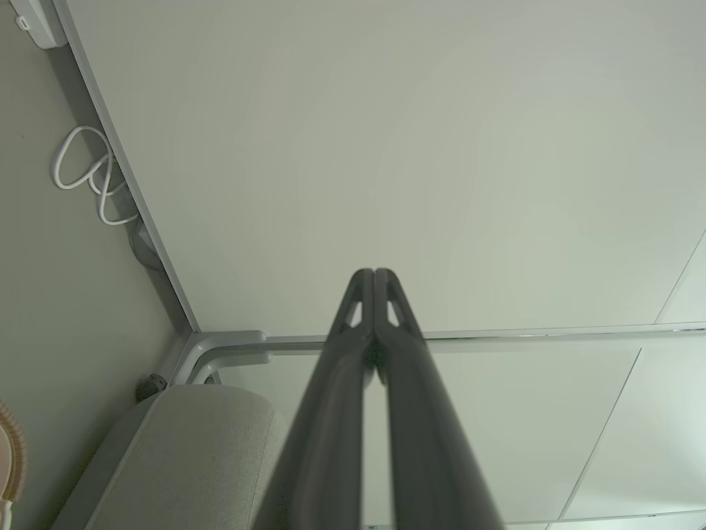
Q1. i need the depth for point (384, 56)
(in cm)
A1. Estimated at 57.1 cm.

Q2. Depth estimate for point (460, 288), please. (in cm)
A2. I'd say 83.7 cm.

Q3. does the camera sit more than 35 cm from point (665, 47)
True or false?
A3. True

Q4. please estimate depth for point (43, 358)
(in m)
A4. The depth is 0.611 m.

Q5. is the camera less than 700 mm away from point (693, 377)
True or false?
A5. False

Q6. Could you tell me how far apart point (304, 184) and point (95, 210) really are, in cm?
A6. I get 41.0 cm.

